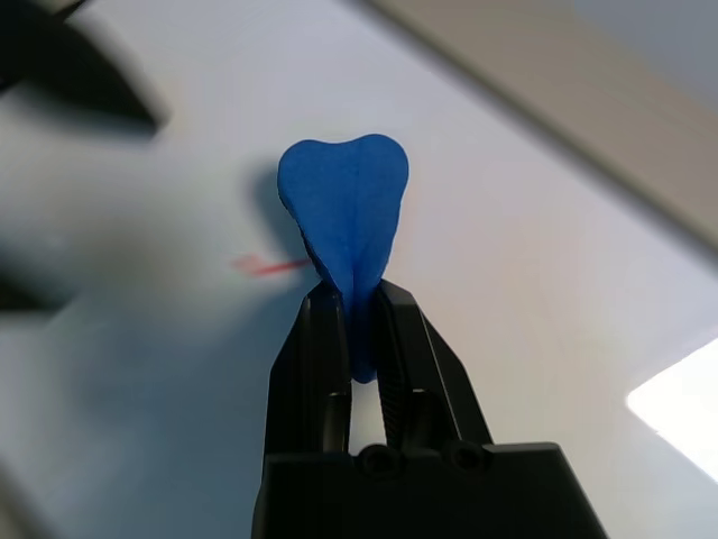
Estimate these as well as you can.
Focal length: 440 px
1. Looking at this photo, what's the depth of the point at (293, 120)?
Approximately 0.182 m
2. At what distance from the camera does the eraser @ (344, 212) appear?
Approximately 0.132 m
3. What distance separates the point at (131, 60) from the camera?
Approximately 0.187 m
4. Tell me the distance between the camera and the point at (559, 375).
Approximately 0.158 m
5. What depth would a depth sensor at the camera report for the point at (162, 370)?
Approximately 0.159 m
